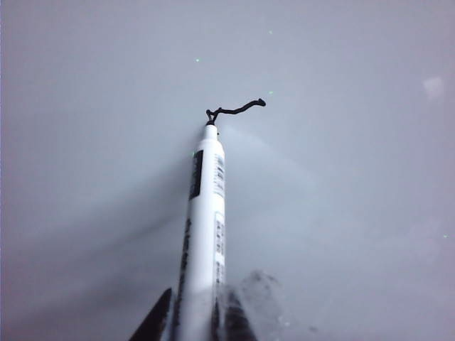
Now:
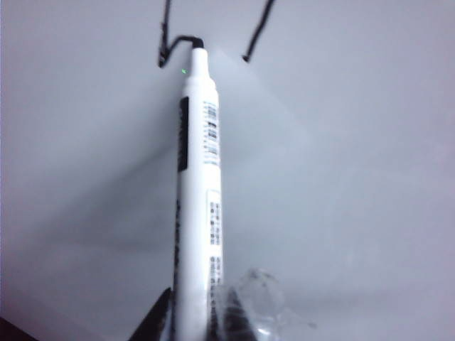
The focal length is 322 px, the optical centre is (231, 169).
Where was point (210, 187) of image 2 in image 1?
moved
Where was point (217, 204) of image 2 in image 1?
moved
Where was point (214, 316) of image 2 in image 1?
moved
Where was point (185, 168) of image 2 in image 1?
moved
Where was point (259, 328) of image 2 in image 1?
moved
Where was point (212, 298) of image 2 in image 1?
moved
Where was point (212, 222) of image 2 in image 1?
moved
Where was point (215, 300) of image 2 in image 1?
moved
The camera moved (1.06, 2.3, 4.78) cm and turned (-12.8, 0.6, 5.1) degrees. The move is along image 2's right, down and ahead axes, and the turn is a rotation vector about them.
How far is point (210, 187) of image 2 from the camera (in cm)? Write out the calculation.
Match in image 1: it moved, so can't triangulate
Depth by eye ≈ 10.1 cm
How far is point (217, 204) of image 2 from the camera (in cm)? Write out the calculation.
Match in image 1: it moved, so can't triangulate
Depth by eye ≈ 10.2 cm
